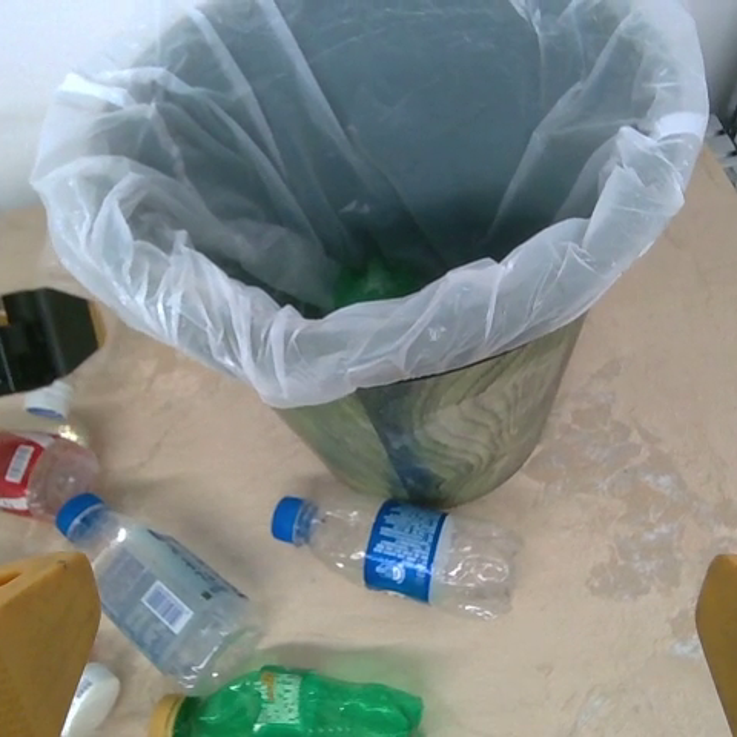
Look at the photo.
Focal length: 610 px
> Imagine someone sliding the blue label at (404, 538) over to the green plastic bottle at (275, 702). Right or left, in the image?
Left
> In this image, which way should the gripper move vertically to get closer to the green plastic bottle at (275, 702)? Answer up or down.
Down
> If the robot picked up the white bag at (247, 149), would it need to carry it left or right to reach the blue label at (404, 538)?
Right
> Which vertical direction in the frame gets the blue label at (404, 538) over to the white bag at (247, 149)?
Up
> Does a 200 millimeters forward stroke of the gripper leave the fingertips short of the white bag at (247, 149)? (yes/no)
Yes
